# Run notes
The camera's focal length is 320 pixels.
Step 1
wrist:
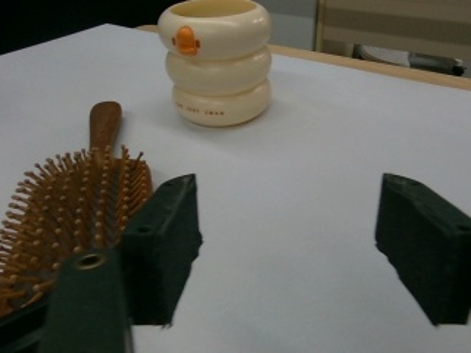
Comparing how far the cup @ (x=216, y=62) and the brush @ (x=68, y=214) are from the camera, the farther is the cup.
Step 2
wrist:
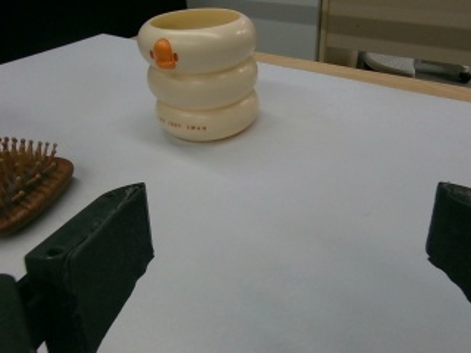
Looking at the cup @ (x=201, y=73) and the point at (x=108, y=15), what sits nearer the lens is the cup @ (x=201, y=73).
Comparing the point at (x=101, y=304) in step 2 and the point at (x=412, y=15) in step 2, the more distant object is the point at (x=412, y=15) in step 2.
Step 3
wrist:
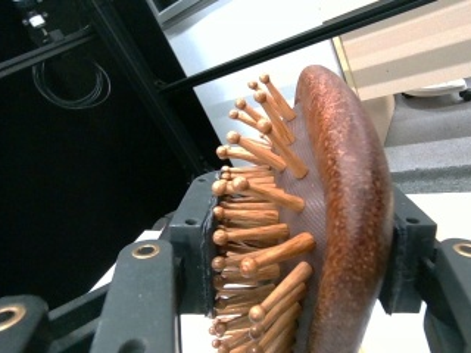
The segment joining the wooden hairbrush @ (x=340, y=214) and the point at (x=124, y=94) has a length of 1493mm.
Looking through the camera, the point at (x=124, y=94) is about 1422mm away.
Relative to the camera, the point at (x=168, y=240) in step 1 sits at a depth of 76mm.
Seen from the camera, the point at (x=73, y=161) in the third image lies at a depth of 1295mm.
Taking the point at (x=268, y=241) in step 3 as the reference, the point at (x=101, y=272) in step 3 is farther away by 1269mm.
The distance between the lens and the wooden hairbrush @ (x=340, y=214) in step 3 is 62mm.
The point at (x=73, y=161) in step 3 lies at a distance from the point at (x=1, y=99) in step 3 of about 298mm.
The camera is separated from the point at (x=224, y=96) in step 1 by 295mm.
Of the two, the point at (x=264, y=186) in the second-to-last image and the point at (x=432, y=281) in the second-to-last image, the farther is the point at (x=264, y=186) in the second-to-last image.
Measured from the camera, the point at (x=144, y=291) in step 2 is 186mm away.
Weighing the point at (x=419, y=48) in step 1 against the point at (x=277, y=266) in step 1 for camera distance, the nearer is the point at (x=277, y=266) in step 1.
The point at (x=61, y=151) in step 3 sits 1270mm from the camera.
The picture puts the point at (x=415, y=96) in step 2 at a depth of 348mm.
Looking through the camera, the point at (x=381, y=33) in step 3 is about 1095mm away.
